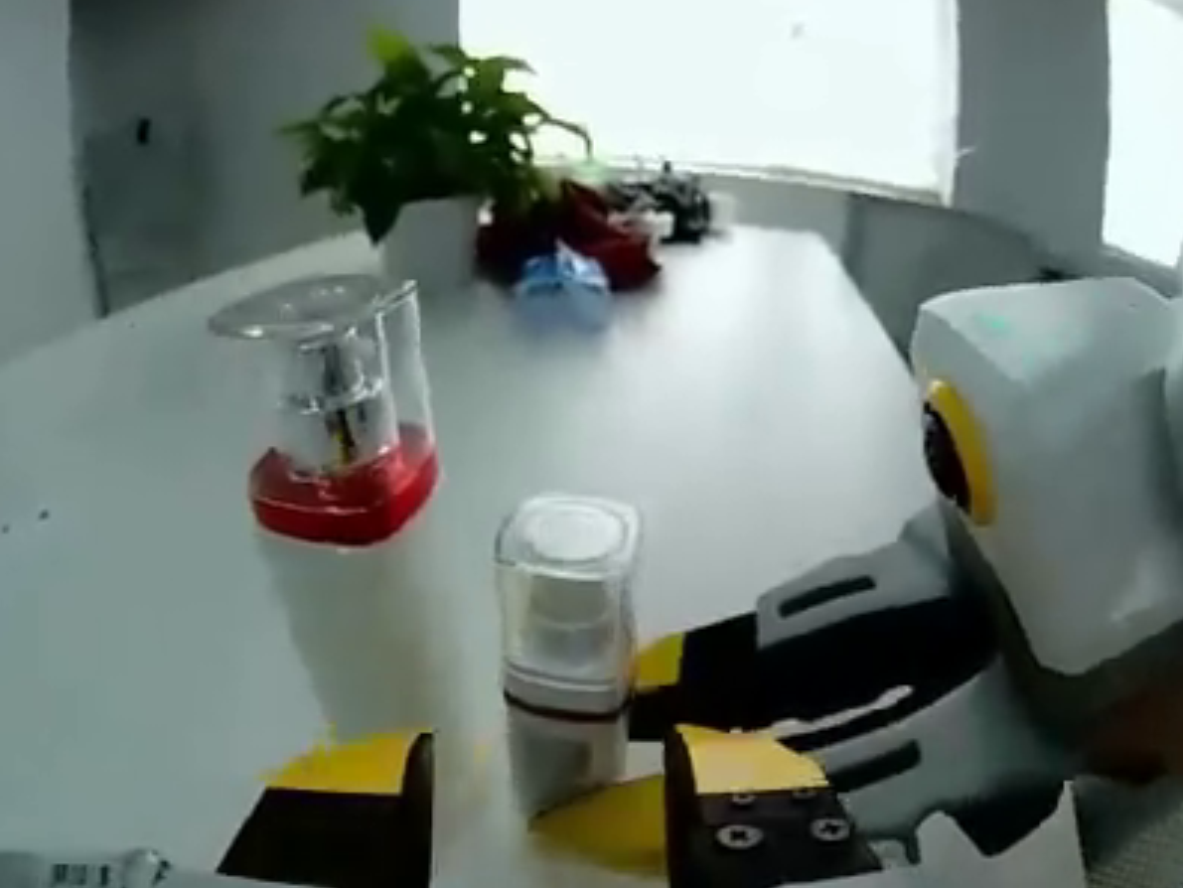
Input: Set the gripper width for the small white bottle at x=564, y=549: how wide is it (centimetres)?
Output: 2.7 centimetres.
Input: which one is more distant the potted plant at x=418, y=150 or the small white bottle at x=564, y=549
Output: The potted plant.
